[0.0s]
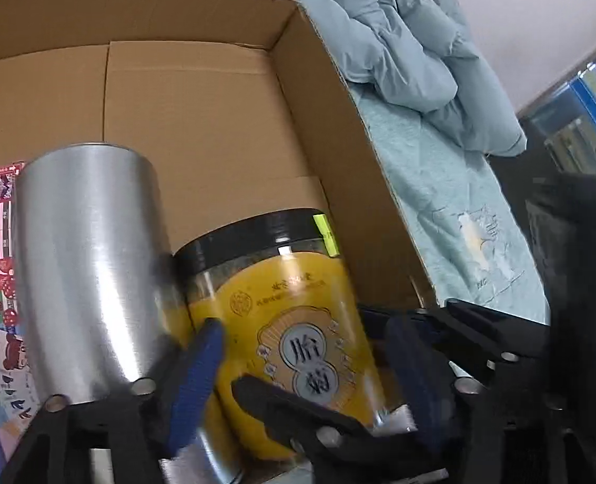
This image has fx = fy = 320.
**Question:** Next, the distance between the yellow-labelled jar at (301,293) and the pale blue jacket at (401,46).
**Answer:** 368 mm or so.

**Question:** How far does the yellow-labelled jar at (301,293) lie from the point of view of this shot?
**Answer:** I'd say 132 mm.

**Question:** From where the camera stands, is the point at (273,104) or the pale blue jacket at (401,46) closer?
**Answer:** The point at (273,104) is closer to the camera.

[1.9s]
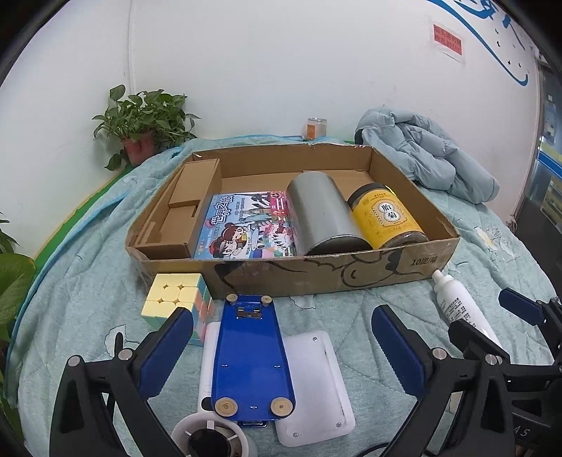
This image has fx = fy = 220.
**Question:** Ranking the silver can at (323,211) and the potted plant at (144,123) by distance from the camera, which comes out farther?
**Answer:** the potted plant

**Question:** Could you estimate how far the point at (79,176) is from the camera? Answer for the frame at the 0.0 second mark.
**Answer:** 109 mm from the camera.

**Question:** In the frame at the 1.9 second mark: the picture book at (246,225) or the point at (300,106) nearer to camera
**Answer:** The picture book at (246,225).

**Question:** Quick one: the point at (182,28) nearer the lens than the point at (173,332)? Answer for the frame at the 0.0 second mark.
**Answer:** No

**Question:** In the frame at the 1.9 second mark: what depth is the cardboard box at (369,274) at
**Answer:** 242 mm from the camera.

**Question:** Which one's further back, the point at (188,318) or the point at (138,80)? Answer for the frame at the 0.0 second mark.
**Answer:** The point at (138,80), it's more distant.

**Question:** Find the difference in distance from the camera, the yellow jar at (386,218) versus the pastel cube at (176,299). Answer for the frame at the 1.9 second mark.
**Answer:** I'd say 48 mm.

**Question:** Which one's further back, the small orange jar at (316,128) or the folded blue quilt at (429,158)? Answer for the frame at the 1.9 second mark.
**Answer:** The more distant is the small orange jar.

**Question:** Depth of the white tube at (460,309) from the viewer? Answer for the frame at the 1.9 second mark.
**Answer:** Somewhere near 185 mm.

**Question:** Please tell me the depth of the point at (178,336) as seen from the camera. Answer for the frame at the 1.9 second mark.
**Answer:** Roughly 86 mm.

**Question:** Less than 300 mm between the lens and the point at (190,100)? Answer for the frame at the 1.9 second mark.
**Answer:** No

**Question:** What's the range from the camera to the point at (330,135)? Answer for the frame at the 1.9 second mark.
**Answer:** I'd say 919 mm.

